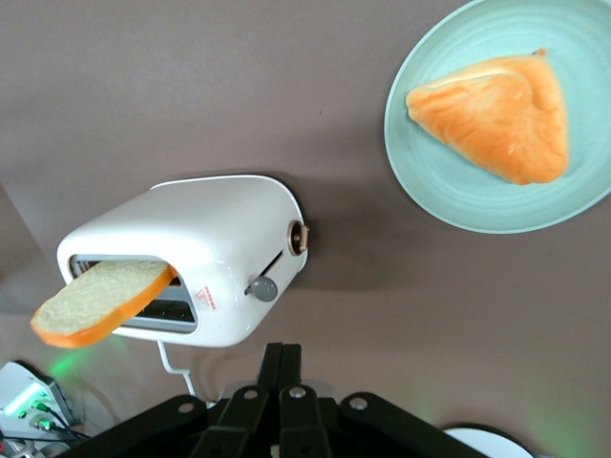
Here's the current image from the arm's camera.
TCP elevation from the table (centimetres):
26.8
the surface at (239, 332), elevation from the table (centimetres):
15.5
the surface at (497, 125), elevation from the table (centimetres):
4.3
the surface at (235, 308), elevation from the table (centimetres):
15.9
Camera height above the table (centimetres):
37.0
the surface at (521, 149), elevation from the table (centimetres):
3.7
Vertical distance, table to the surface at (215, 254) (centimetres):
15.2
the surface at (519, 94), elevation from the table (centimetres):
3.5
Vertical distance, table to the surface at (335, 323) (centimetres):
0.0
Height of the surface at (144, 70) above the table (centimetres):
0.0
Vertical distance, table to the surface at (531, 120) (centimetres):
3.2
